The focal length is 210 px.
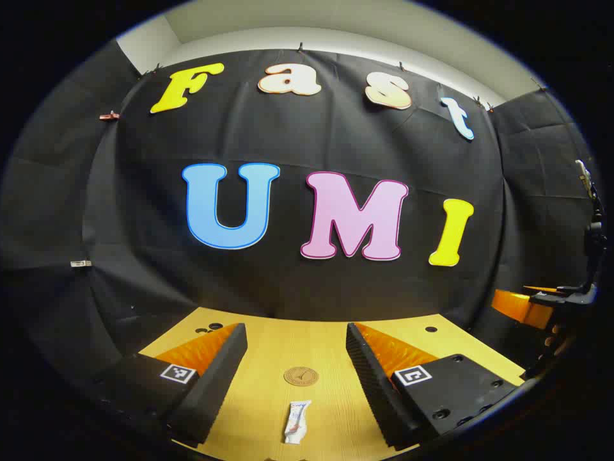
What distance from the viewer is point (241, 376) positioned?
37.1cm

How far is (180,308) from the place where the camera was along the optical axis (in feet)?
2.204

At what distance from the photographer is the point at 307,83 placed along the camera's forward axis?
24.21 inches

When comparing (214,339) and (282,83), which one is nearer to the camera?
(214,339)

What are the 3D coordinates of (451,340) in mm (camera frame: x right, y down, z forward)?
(519, 434, 485)

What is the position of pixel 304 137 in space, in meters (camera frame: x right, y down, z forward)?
(-0.006, -0.365, 0.646)

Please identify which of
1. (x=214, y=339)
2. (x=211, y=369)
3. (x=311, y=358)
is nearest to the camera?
(x=211, y=369)

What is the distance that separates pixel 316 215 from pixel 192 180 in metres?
0.459

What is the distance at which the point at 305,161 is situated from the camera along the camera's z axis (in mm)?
654

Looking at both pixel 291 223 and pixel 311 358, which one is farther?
pixel 291 223

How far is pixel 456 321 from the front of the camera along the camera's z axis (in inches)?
29.39

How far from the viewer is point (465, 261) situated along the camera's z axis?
0.717 m

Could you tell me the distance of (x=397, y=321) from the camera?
725 millimetres

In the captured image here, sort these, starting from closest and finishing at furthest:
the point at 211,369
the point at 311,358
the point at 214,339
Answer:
the point at 211,369, the point at 214,339, the point at 311,358

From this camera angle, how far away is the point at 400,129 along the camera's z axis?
643mm

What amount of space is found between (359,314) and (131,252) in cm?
95.3

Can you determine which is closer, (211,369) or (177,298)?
(211,369)

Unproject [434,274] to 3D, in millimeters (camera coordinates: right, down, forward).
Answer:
(535, 204, 719)

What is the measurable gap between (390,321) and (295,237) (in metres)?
0.563

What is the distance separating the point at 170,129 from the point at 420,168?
101.2 centimetres

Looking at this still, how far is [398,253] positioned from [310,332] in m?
0.460

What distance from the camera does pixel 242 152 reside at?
0.636m

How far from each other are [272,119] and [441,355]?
1.067 m
